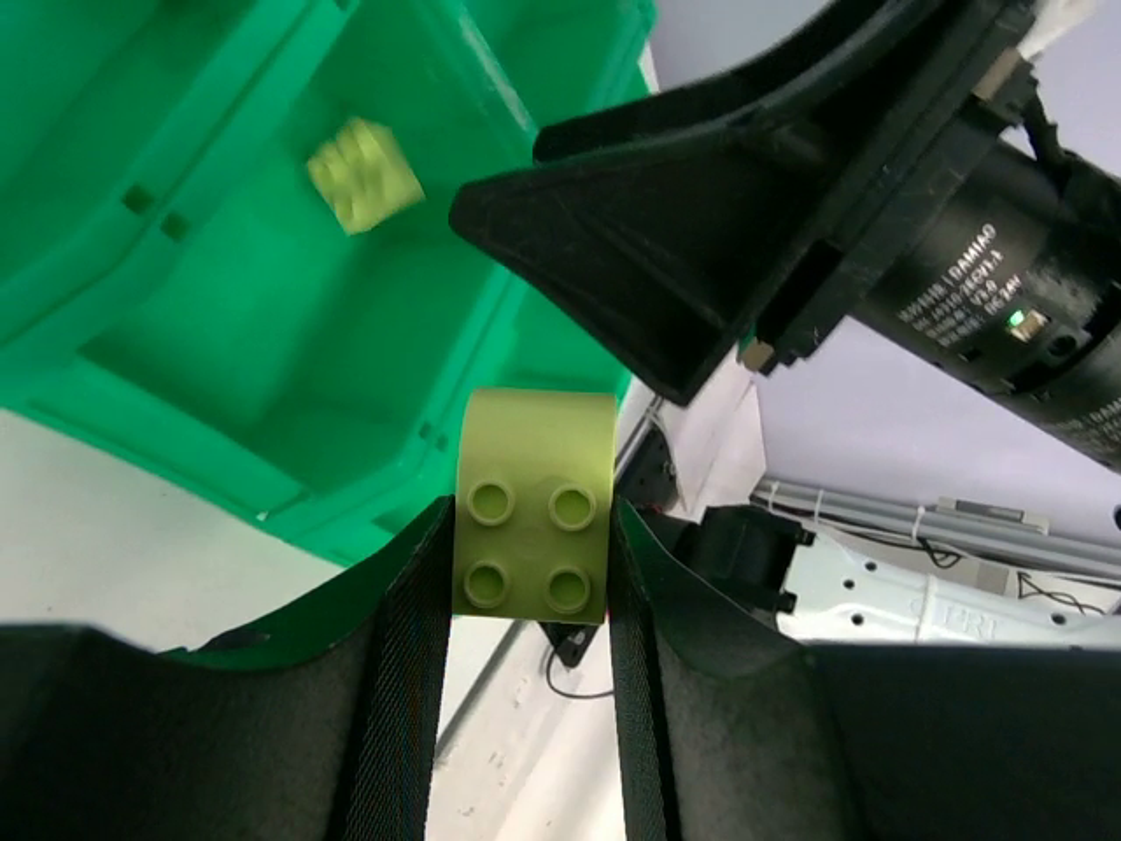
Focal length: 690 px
**Question:** Someone faces the lens and wants the yellow-green lego at (535, 482). Starting from the pale yellow-green studded plastic brick at (359, 170), which way should they reach, their left or right?
[A] right
[B] left
**Answer:** B

**Question:** True or false: from the camera, it is false that the pale yellow-green studded plastic brick at (359, 170) is right of the yellow-green lego at (535, 482)?
[A] false
[B] true
**Answer:** B

**Question:** Suppose the yellow-green lego at (535, 482) were placed in the pale yellow-green studded plastic brick at (359, 170)'s spot. Would it appear larger in the camera image than it does now?
[A] no
[B] yes
**Answer:** A

**Question:** Someone ordered these by distance from the lens, farthest first: the yellow-green lego at (535, 482), then the pale yellow-green studded plastic brick at (359, 170). Is that correct or wrong?
[A] wrong
[B] correct
**Answer:** A

